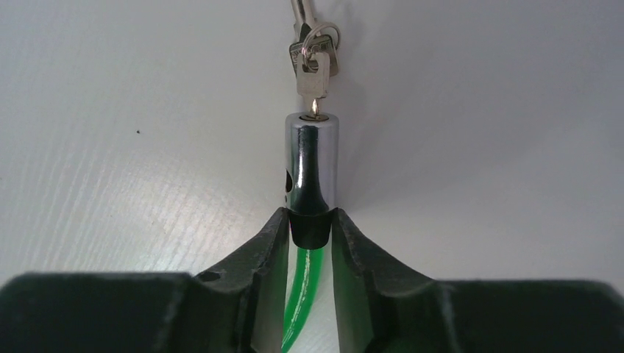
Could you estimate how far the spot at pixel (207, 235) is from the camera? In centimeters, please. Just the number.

16.3

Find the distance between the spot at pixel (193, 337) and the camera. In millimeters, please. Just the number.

39

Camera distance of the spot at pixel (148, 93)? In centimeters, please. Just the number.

13.6

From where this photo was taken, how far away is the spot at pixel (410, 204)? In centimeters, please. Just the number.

15.1

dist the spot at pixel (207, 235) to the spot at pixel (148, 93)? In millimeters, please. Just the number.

73

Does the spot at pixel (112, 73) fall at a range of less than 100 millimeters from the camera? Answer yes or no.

No.

